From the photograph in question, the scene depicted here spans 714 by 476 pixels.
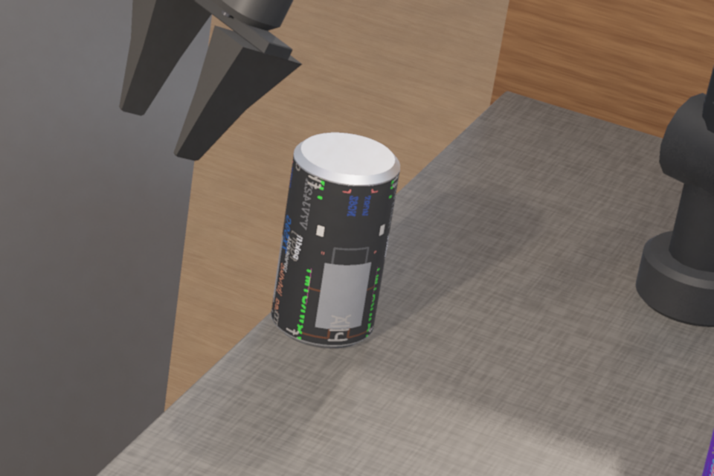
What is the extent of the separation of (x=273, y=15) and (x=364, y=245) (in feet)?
1.236

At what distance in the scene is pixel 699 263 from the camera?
1524mm

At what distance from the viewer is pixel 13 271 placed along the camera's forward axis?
1739 mm

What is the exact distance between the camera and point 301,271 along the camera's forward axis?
141.3 cm

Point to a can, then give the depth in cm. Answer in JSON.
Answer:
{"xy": [335, 239], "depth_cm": 139.6}

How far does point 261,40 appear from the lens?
1034mm

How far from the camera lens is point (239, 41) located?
1.033 meters

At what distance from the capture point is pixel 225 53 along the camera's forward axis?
103.4 centimetres

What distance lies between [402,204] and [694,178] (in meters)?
0.229

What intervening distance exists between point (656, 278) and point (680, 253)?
0.023 metres

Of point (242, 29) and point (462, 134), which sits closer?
point (242, 29)

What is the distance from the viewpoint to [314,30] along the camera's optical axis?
4.091 m

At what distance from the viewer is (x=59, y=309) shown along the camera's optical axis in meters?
1.838

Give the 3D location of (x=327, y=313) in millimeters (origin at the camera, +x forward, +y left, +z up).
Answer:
(1420, 18, -47)

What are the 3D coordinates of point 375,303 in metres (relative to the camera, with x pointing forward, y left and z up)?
(1.442, -0.012, -0.041)

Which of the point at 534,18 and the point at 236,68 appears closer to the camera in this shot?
the point at 236,68

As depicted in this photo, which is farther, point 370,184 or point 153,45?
point 370,184

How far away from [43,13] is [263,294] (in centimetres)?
159.0
